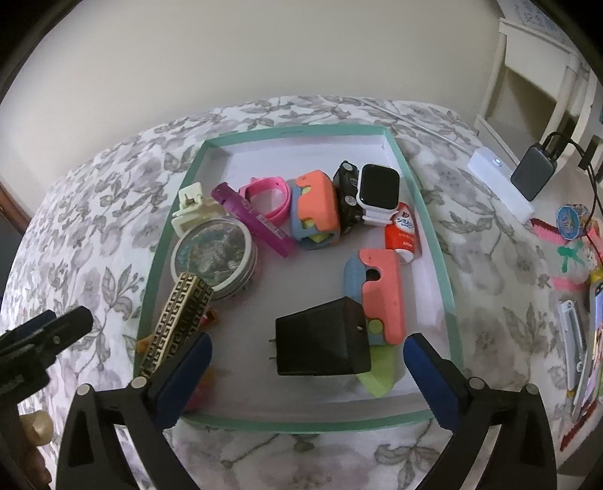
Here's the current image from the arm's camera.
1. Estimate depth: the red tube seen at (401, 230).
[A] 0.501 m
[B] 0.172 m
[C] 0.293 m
B
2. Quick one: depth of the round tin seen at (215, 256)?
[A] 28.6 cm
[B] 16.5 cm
B
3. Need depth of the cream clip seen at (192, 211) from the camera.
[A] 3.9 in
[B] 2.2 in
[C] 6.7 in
C
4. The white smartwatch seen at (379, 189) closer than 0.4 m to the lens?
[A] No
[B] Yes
B
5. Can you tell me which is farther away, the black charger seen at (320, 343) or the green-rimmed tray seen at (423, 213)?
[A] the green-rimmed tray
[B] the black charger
A
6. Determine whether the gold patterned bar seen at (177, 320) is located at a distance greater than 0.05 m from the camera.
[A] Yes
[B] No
A
